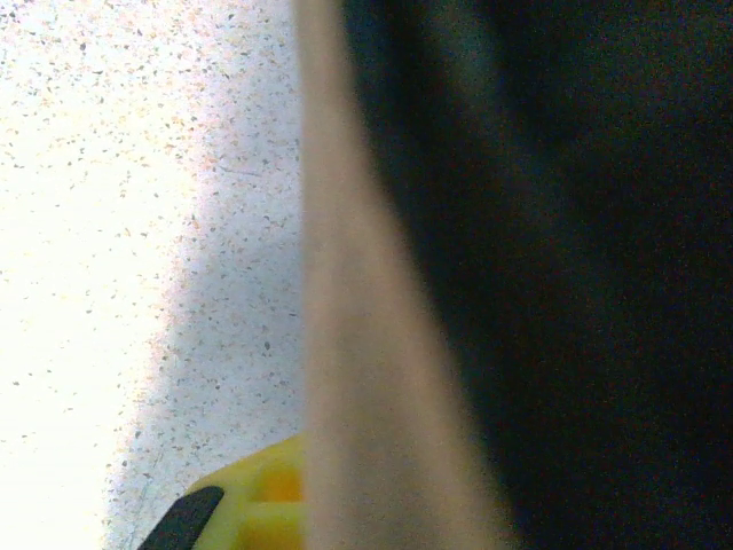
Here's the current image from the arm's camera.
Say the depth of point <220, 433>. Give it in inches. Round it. About 12in.
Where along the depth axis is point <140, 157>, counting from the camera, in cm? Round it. About 28cm.
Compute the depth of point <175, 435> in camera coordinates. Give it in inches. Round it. About 11in.
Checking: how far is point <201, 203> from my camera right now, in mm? About 289mm.
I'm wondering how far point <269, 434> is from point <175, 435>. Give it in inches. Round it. About 2in.
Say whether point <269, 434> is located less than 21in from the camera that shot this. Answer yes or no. Yes.
